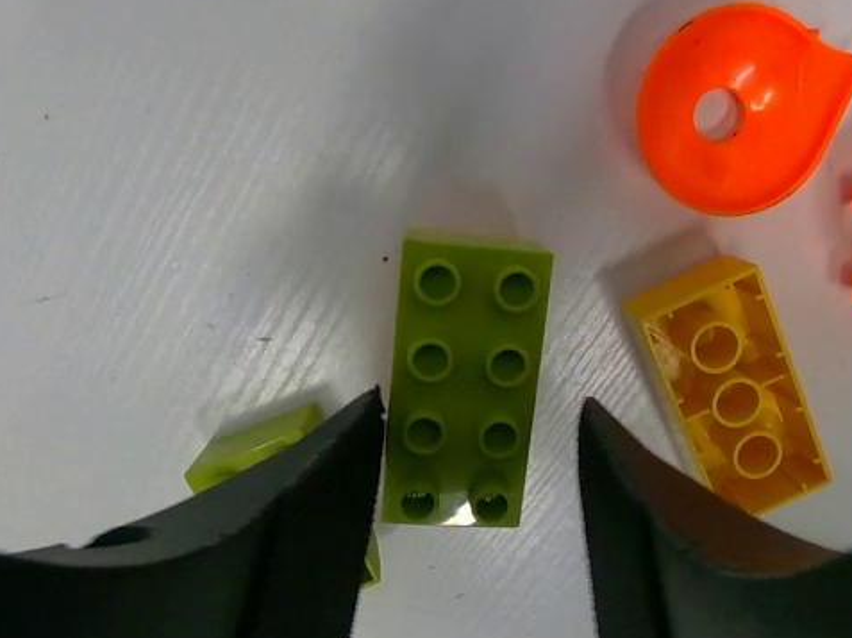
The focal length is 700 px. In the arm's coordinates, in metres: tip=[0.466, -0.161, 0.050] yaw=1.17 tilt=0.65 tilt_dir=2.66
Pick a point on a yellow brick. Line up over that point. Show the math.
Yellow brick: at (740, 381)
Going straight down, the gripper lands at: (477, 409)
Error right in the picture ≈ 0.065 m
Error up in the picture ≈ -0.002 m
Picture right, in the arm's axes = (cos(yaw), sin(yaw)) = (cos(1.17), sin(1.17)) = (0.390, 0.921)
Picture up, in the arm's axes = (-sin(yaw), cos(yaw)) = (-0.921, 0.390)
Move = error right · picture right + error up · picture up = 0.065 · (0.390, 0.921) + (-0.002) · (-0.921, 0.390) = (0.027, 0.059) m
New position = tip + move = (0.466, -0.161) + (0.027, 0.059) = (0.493, -0.102) m
Distance to move = √(0.027² + 0.059²) = 0.065 m
Already lined up (within 0.02 m)? 0.065 ≥ 0.02, so no
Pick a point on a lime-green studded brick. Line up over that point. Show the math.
Lime-green studded brick: at (463, 381)
Going straight down, the gripper lands at: (477, 409)
Error right in the picture ≈ -0.003 m
Error up in the picture ≈ 0.007 m
Picture right, in the arm's axes = (cos(yaw), sin(yaw)) = (cos(1.17), sin(1.17)) = (0.390, 0.921)
Picture up, in the arm's axes = (-sin(yaw), cos(yaw)) = (-0.921, 0.390)
Move = error right · picture right + error up · picture up = -0.003 · (0.390, 0.921) + 0.007 · (-0.921, 0.390) = (-0.008, 0.000) m
New position = tip + move = (0.466, -0.161) + (-0.008, 0.000) = (0.458, -0.161) m
Distance to move = √((-0.008)² + 0.000²) = 0.008 m
Already lined up (within 0.02 m)? 0.008 < 0.02, so yes
